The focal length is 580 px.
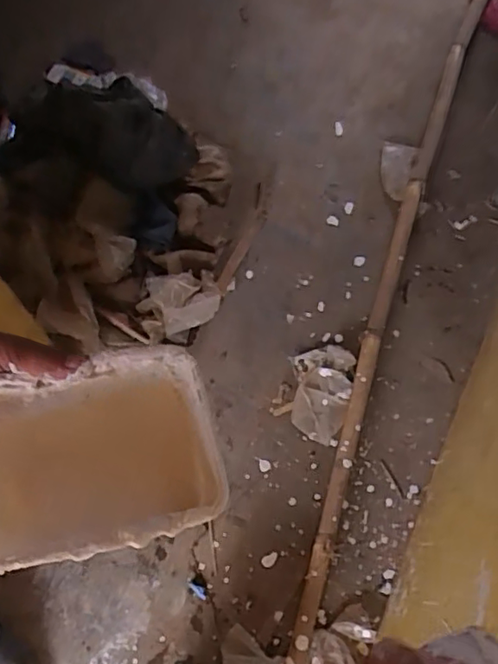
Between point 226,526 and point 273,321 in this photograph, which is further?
point 273,321

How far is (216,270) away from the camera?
1224 millimetres

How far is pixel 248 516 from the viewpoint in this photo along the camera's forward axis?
1089 millimetres

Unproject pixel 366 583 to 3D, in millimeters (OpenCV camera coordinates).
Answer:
(212, 457, 1032)

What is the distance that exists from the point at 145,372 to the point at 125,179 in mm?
807

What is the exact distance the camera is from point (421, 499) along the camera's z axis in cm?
109.9

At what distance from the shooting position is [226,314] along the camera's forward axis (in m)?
1.242

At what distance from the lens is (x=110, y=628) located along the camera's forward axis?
1.002m

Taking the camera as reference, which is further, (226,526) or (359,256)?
(359,256)

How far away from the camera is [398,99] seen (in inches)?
56.00

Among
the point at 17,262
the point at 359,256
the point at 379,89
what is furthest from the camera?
the point at 379,89

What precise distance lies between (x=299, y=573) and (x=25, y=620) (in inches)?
19.64

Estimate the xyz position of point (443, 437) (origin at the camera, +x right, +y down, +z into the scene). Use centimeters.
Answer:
(38.6, 21.0, 115.0)

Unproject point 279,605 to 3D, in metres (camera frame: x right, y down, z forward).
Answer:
(0.056, 0.499, 1.026)

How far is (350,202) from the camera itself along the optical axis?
1340 millimetres

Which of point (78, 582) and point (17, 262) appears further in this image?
point (17, 262)

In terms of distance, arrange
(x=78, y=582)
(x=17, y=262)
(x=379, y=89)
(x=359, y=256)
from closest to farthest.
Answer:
(x=78, y=582)
(x=17, y=262)
(x=359, y=256)
(x=379, y=89)

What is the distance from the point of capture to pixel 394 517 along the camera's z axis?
3.591 ft

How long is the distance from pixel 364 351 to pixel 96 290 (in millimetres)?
572

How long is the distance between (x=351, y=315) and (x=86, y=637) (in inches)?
31.91

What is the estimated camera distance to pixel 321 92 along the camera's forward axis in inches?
56.76

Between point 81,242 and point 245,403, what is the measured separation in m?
0.453

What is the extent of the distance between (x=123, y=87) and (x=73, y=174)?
7.18 inches
